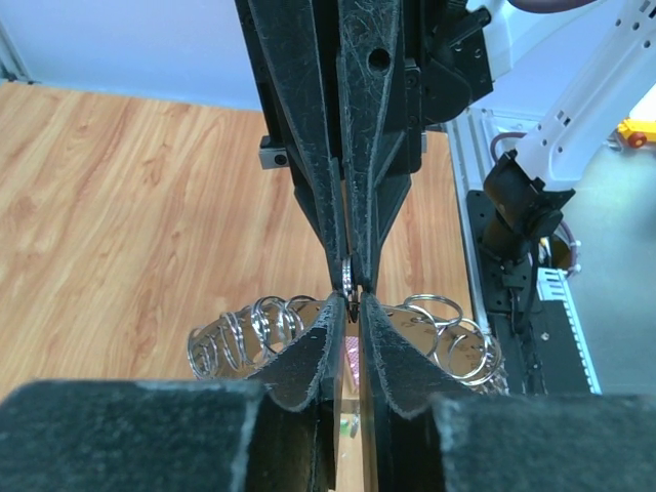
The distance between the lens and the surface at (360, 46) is 0.15 m.
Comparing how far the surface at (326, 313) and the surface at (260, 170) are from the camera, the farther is the surface at (260, 170).
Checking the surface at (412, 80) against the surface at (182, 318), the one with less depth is the surface at (412, 80).
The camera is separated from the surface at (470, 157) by 0.70 m.
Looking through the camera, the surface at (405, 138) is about 0.19 m away.
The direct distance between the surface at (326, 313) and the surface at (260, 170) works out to 0.54 m.
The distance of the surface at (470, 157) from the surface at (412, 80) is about 0.56 m.
